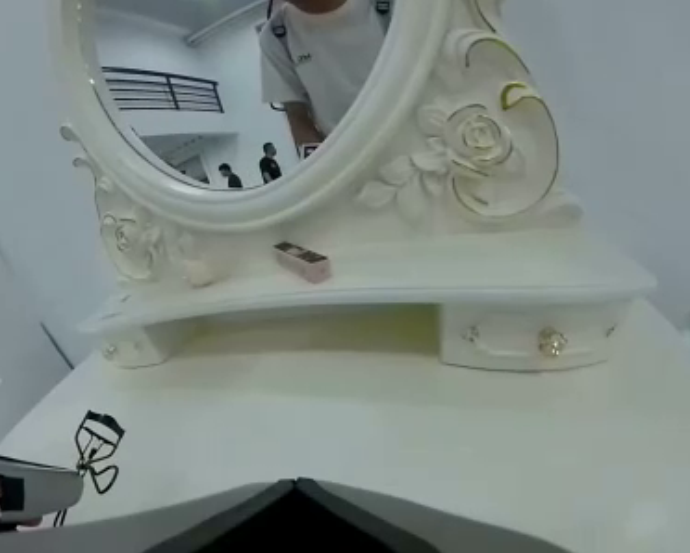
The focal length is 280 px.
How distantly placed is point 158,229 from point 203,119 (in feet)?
15.54

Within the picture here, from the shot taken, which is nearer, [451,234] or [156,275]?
[451,234]

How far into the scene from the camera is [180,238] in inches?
15.16

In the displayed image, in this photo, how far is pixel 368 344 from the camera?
0.31m

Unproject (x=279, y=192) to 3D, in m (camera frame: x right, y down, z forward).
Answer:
(-0.073, -0.099, 0.320)

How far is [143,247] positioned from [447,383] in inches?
18.71

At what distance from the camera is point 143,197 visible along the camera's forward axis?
0.35 metres

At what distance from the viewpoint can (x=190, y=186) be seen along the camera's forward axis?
1.198 feet

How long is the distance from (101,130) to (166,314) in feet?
1.06

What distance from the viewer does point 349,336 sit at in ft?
1.09

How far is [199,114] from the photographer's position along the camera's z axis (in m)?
3.94

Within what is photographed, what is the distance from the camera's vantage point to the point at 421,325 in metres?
0.33

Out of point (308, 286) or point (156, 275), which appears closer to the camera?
point (308, 286)

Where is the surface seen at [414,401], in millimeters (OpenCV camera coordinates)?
(63, 105, 223)

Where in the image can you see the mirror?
(219, 43)

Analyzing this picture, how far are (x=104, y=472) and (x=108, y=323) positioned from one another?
227mm

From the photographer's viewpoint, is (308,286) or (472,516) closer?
(472,516)

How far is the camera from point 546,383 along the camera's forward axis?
212 millimetres
